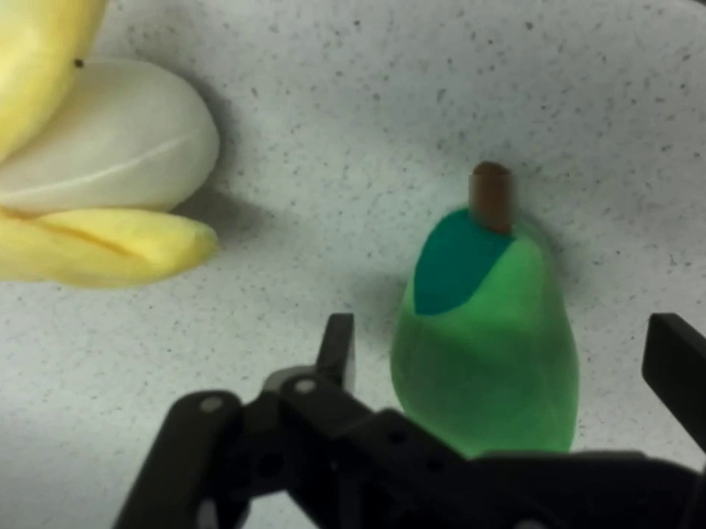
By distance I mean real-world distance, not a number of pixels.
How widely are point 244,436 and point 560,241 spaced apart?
126 mm

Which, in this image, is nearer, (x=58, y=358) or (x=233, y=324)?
(x=233, y=324)

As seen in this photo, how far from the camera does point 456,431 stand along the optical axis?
0.16 meters

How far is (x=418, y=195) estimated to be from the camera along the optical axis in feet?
0.59

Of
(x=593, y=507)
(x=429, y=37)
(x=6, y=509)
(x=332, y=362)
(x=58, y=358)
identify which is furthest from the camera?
(x=6, y=509)

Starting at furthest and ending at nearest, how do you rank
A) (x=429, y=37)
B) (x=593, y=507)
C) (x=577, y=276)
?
1. (x=577, y=276)
2. (x=429, y=37)
3. (x=593, y=507)

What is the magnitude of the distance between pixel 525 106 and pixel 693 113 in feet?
0.16

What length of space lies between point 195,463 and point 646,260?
6.38 inches

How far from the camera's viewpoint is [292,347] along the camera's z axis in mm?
226

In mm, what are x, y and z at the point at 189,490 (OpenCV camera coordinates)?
(-26, 36, 88)

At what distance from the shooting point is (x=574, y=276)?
0.19 meters

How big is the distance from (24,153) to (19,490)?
26.0 cm

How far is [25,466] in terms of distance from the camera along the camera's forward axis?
0.977ft

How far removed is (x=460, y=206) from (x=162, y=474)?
0.403ft

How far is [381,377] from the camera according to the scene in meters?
0.23

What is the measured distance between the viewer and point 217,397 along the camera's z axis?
0.368ft

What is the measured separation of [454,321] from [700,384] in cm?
6.3

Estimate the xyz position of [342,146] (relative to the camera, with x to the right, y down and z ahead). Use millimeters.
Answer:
(-3, -37, 171)

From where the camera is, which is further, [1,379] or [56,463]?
[56,463]

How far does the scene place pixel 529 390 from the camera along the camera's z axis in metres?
0.15

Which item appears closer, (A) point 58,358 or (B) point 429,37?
(B) point 429,37

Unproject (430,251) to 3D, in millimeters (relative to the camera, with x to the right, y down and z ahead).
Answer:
(24, -4, 165)

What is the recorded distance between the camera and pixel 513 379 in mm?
151
